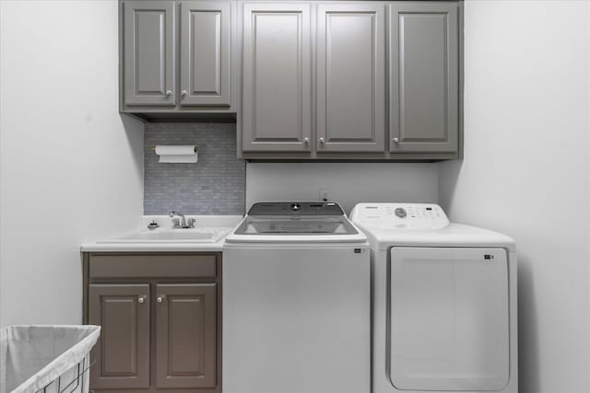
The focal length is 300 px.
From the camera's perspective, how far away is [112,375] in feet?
4.98

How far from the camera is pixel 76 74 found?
4.73ft

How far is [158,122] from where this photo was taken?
214cm

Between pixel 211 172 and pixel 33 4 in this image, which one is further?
pixel 211 172

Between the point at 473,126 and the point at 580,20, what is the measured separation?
71 centimetres

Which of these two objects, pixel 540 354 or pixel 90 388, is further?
pixel 90 388

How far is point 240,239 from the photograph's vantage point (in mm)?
1318

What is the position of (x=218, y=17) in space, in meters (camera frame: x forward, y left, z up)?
(1.78, 0.46, 1.08)

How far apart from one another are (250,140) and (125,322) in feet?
3.91

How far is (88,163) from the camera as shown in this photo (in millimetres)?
1525

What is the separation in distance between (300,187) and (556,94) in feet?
4.68

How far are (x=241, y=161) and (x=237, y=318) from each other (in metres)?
1.19

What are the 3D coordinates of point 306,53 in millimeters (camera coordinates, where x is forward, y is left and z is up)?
(1771, -69, 857)

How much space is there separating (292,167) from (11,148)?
1466mm

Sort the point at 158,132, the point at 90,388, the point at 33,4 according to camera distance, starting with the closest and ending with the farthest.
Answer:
1. the point at 33,4
2. the point at 90,388
3. the point at 158,132

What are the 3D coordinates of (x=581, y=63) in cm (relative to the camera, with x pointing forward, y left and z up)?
(103, -100, 46)

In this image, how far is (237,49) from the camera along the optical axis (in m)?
1.78

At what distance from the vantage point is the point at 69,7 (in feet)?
4.56

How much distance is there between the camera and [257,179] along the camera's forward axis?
212 centimetres

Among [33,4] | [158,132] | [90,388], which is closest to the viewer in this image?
[33,4]

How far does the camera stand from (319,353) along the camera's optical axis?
1.31m

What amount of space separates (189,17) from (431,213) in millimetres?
1884
